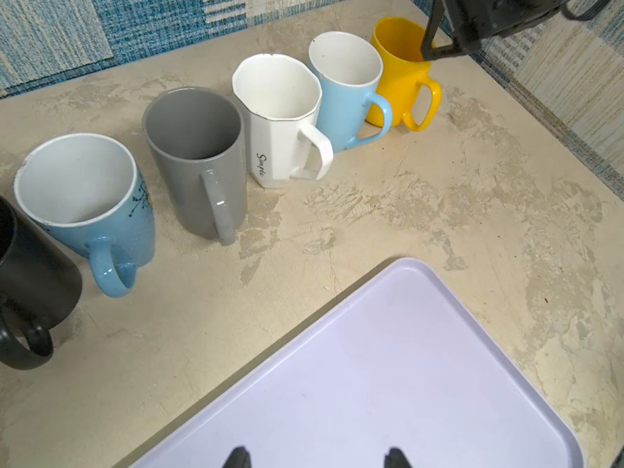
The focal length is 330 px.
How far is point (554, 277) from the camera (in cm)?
42.5
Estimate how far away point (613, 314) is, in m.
0.419
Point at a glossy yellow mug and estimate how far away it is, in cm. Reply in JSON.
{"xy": [398, 34], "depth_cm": 42.8}
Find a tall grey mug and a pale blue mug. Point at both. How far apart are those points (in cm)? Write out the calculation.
Tall grey mug: at (193, 131), depth ≈ 31.8 cm
Pale blue mug: at (81, 193), depth ≈ 29.6 cm
Gap in the image plane ≈ 10.9 cm
Depth gap = 31.8 − 29.6 = 2.2 cm
Distance = √(gap in the image plane² + depth gap²) = √(10.9² + 2.2²) = 11.1 cm
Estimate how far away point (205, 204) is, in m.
0.307
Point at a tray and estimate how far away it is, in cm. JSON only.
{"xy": [395, 373], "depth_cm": 33.9}
